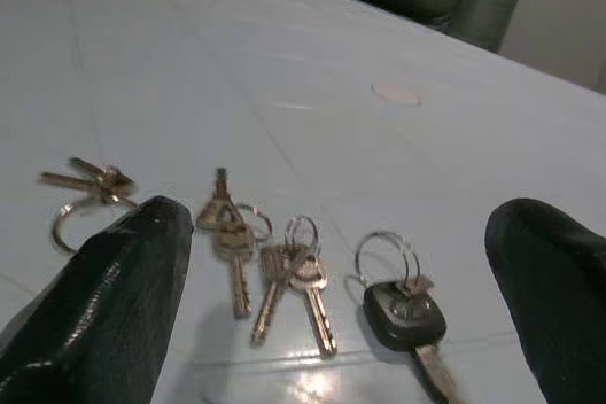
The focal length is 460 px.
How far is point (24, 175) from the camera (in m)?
0.229
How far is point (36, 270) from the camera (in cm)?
18.7
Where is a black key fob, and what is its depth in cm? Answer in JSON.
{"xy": [408, 321], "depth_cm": 19.7}
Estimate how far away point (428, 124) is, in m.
0.413
